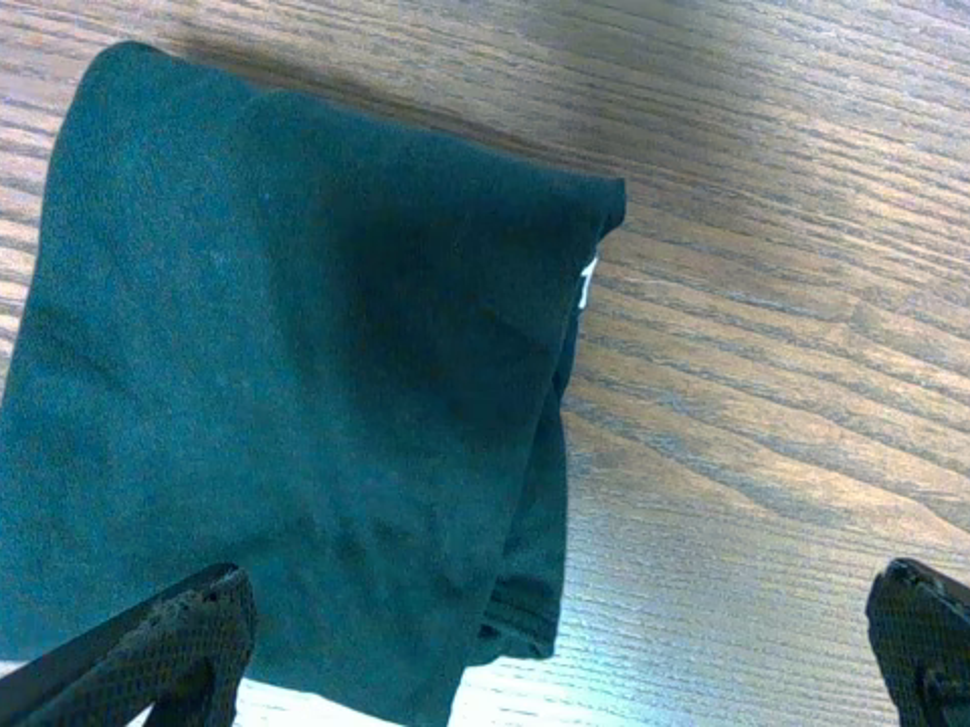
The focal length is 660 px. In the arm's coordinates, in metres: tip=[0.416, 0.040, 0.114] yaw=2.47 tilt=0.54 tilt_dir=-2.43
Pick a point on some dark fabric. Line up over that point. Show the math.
Dark fabric: pixel (287, 376)
Where the gripper would land: (522, 503)
Offset right in the image ≈ -0.065 m
Offset up in the image ≈ 0.035 m
Image right, in the arm's axes = (cos(yaw), sin(yaw)) = (cos(2.47), sin(2.47)) = (-0.783, 0.622)
Image up, in the arm's axes = (-sin(yaw), cos(yaw)) = (-0.622, -0.783)
Move = offset right * image right + offset up * image up = -0.065 * (-0.783, 0.622) + 0.035 * (-0.622, -0.783) = (0.029, -0.068) m
Target = tip + move = (0.416, 0.040) + (0.029, -0.068) = (0.445, -0.028) m
Length of the move = sqrt(0.029^2 + (-0.068)^2) = 0.074 m
Already lined up (within 0.02 m)? 0.074 >= 0.02, so no
